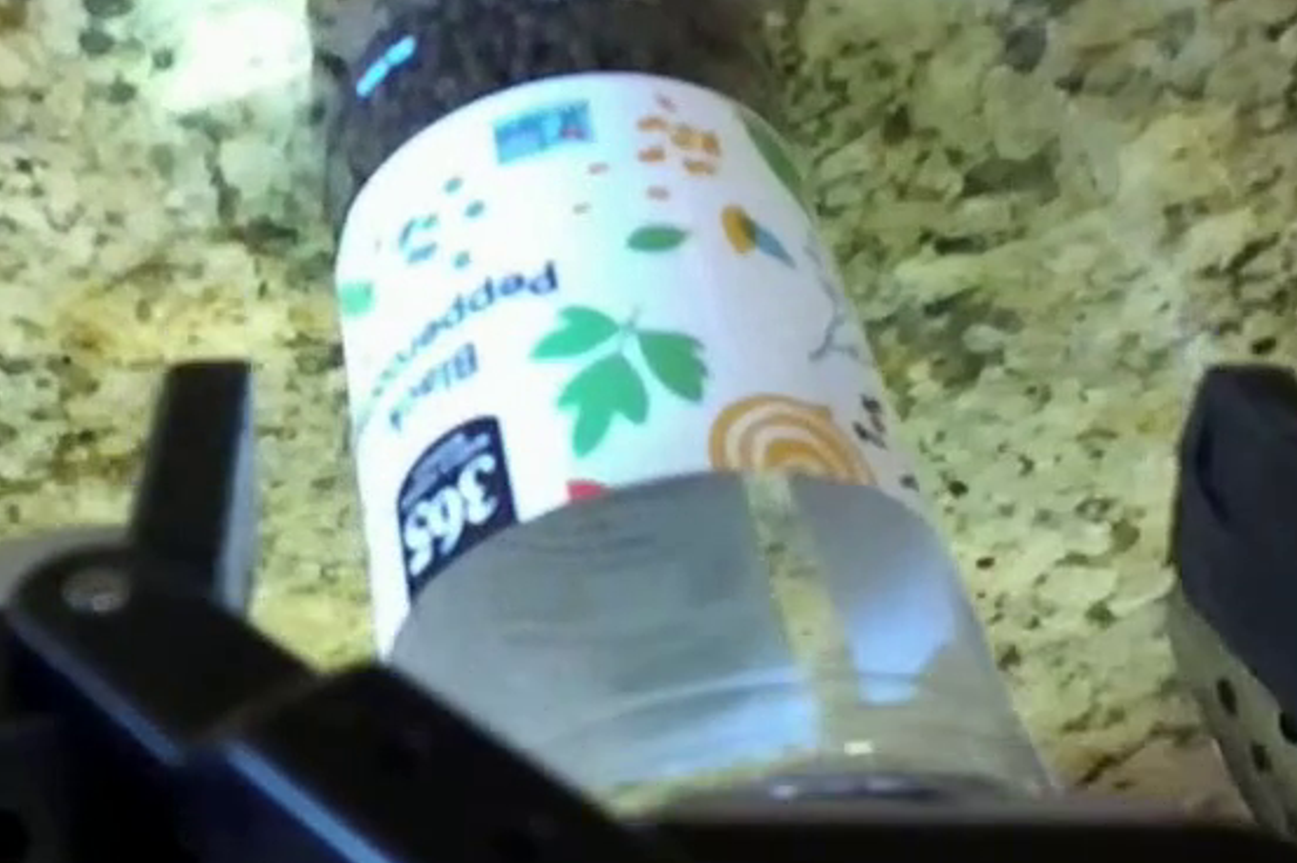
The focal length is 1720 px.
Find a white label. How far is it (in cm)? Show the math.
Pixel: (596, 317)
Endpoints: (351, 394), (830, 263)
Span in pixels = sqrt((830 - 351)^2 + (394 - 263)^2) = 497 px
Real span ≈ 6.2 cm
Distance = focal length * real span / span in pixels = 1720 * 6.2 / 497 = 21.5 cm
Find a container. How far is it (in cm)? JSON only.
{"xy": [669, 592], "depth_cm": 17.2}
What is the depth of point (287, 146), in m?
0.263
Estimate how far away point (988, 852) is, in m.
0.094
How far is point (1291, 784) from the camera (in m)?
0.350
